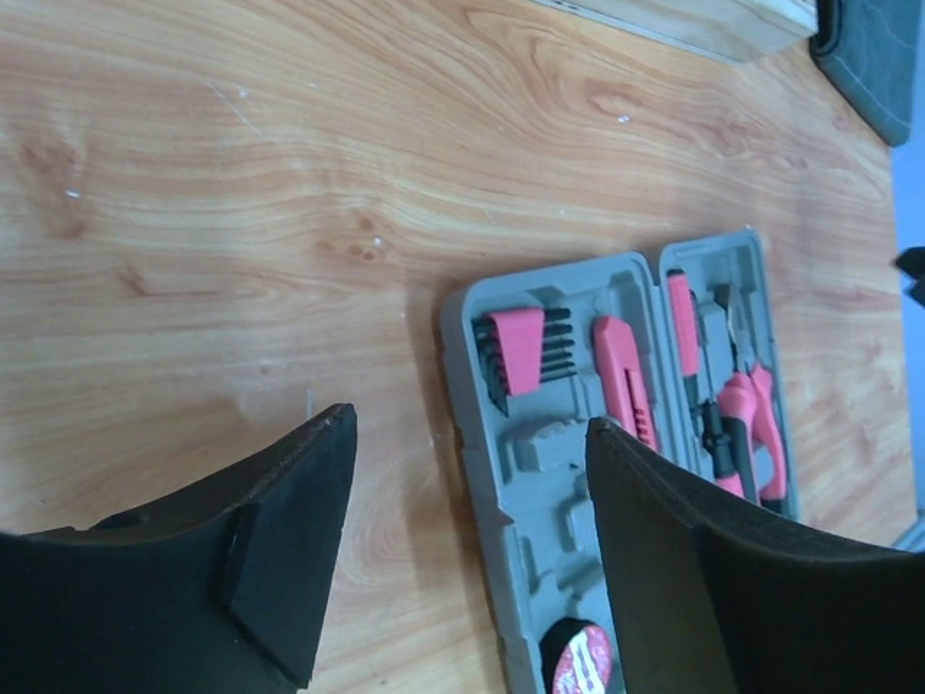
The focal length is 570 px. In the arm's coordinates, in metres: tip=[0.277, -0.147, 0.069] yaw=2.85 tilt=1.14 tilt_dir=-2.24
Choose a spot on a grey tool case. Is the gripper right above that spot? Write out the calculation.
Grey tool case: pixel (522, 454)
Where the gripper would land: (357, 420)
Offset right in the picture ≈ 0.067 m
Offset up in the picture ≈ -0.012 m
Picture right, in the arm's axes = (cos(yaw), sin(yaw)) = (cos(2.85), sin(2.85)) = (-0.958, 0.287)
Picture up, in the arm's axes = (-sin(yaw), cos(yaw)) = (-0.287, -0.958)
Move = offset right × picture right + offset up × picture up = 0.067 × (-0.958, 0.287) + (-0.012) × (-0.287, -0.958) = (-0.061, 0.031) m
Target = tip + move = (0.277, -0.147) + (-0.061, 0.031) = (0.216, -0.116) m
Length of the move = √((-0.061)² + 0.031²) = 0.068 m
Lined up (within 0.02 m)? 0.068 ≥ 0.02, so no
